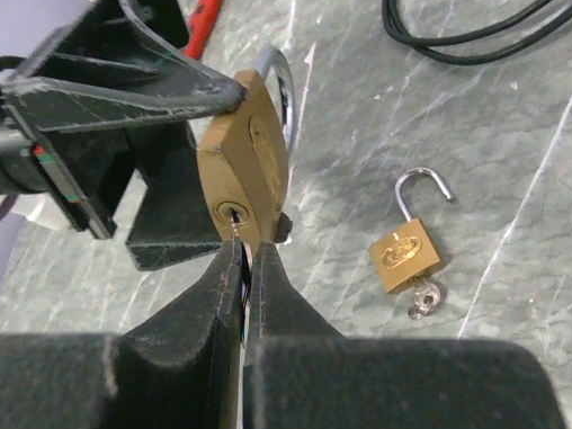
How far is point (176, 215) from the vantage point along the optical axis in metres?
0.235

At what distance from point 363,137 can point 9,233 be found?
1.924 feet

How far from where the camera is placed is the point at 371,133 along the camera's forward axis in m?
0.343

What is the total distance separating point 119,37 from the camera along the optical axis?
0.210 m

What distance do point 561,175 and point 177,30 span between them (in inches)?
9.12

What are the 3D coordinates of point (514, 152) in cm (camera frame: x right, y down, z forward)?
(12.7, -3.5, 27.4)

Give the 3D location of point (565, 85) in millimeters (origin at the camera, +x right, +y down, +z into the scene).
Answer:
(153, -71, 267)

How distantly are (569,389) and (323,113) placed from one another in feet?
0.787

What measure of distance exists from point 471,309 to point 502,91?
12.9 centimetres

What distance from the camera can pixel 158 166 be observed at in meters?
0.267

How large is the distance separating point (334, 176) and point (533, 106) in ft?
0.436

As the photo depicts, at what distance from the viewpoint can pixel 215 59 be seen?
0.508 m

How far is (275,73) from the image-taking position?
0.752 ft

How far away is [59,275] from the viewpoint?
1.862 ft

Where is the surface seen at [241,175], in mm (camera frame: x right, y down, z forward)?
(-15, -14, 167)

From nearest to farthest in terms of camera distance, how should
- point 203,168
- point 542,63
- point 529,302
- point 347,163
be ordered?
1. point 203,168
2. point 529,302
3. point 542,63
4. point 347,163

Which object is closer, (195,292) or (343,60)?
(195,292)

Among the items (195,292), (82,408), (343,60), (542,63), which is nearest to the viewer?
(82,408)

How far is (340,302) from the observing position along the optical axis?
31.3 centimetres

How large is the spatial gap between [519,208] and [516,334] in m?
0.065

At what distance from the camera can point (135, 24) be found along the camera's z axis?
0.205 meters

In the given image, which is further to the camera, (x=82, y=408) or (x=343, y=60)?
(x=343, y=60)

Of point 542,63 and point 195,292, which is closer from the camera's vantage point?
point 195,292
